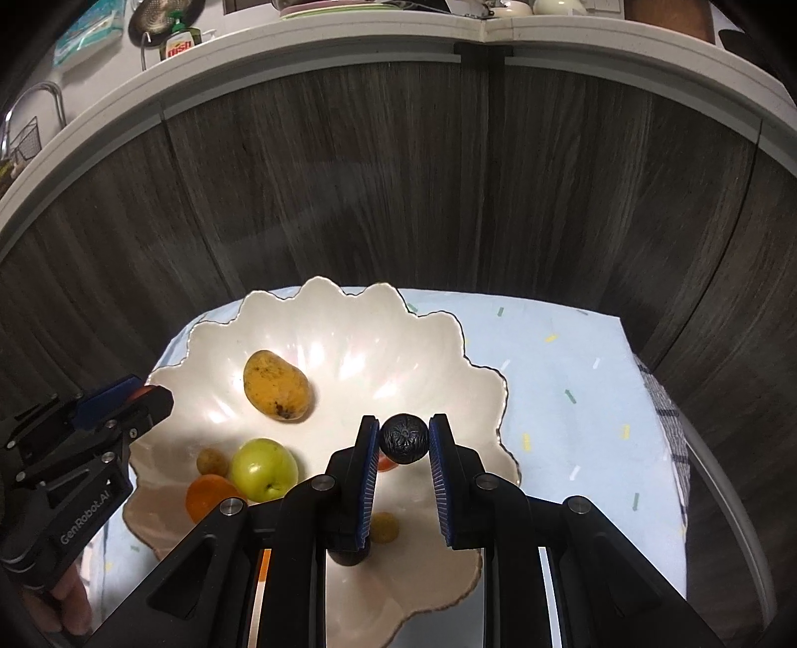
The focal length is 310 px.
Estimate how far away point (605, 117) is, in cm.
20.7
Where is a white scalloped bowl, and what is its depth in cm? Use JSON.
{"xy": [369, 356], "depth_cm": 25.7}
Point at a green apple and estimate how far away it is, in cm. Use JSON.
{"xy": [264, 471], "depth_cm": 17.0}
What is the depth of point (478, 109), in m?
0.356
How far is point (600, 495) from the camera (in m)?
0.180
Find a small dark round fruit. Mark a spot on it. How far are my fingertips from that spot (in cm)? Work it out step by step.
Where the fingertips would meet: pixel (405, 428), depth ≈ 12.9 cm
Small dark round fruit: pixel (402, 435), depth ≈ 11.7 cm
Ahead = object depth - fingertip depth = 11.7 - 12.9 = -1.2 cm
Right of the fingertips ≈ -0.1 cm
Down from the fingertips ≈ -0.1 cm
Distance = sqrt(ahead^2 + right^2 + down^2) = sqrt((-1.2)^2 + (-0.1)^2 + (-0.1)^2) = 1.2 cm
